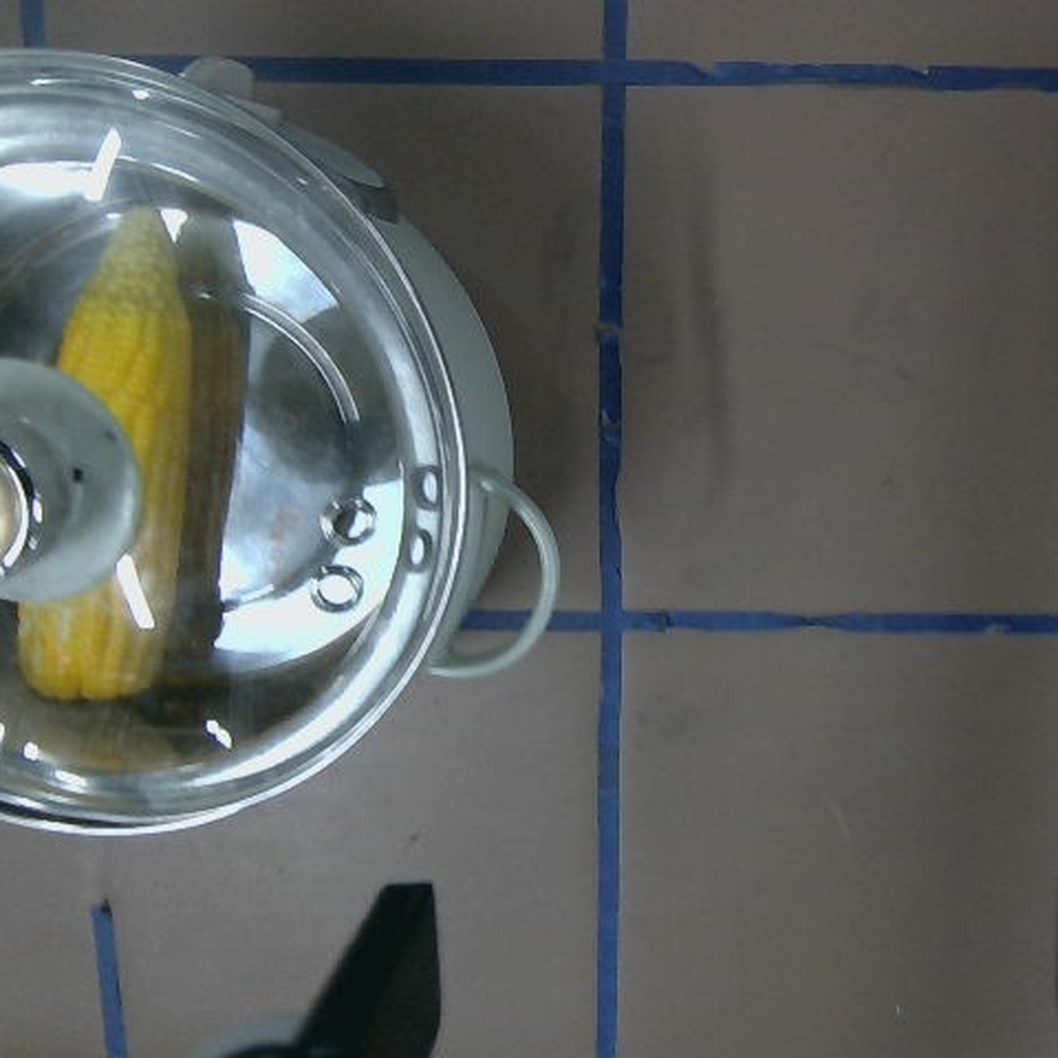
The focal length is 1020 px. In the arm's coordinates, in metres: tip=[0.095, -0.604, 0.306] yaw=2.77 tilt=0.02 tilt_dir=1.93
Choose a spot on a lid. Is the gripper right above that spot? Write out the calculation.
Lid: at (289, 441)
Where the gripper would land: (687, 576)
Offset right in the picture ≈ -0.153 m
Offset up in the picture ≈ 0.067 m
Picture right, in the arm's axes = (cos(yaw), sin(yaw)) = (cos(2.77), sin(2.77)) = (-0.932, 0.363)
Picture up, in the arm's axes = (-sin(yaw), cos(yaw)) = (-0.363, -0.932)
Move = offset right × picture right + offset up × picture up = -0.153 × (-0.932, 0.363) + 0.067 × (-0.363, -0.932) = (0.118, -0.118) m
Target = tip + move = (0.095, -0.604) + (0.118, -0.118) = (0.213, -0.722) m
Distance to move = √(0.118² + (-0.118)²) = 0.167 m
Lined up (within 0.02 m)? 0.167 ≥ 0.02, so no
